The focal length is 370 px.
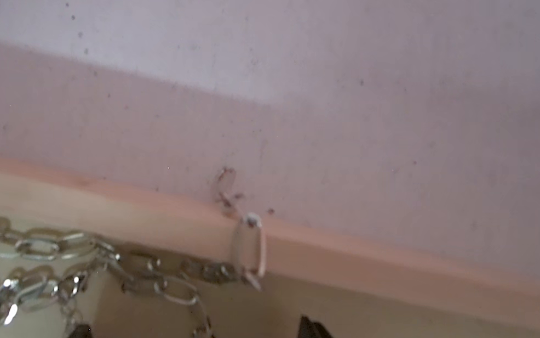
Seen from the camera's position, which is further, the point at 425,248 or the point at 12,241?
the point at 425,248

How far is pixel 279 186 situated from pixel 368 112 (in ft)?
0.113

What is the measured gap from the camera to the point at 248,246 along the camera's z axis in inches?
2.99

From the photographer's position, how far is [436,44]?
0.122 metres

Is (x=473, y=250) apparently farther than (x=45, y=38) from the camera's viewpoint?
Yes

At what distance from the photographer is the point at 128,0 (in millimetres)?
98

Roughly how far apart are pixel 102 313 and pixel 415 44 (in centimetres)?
11.8

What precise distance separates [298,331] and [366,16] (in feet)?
0.291

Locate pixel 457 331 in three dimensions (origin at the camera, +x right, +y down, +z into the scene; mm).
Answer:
(52, 43, 124)

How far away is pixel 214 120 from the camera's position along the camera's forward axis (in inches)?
4.17

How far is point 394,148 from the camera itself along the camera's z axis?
0.120 metres

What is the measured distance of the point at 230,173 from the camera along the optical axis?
108 mm

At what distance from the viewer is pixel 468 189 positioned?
0.126m

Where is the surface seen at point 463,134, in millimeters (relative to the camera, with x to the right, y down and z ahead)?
(57, -11, 125)

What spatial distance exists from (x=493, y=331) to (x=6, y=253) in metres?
0.141

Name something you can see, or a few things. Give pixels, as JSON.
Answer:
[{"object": "silver link-chain necklace", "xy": [34, 250]}]

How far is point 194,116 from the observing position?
0.104 meters
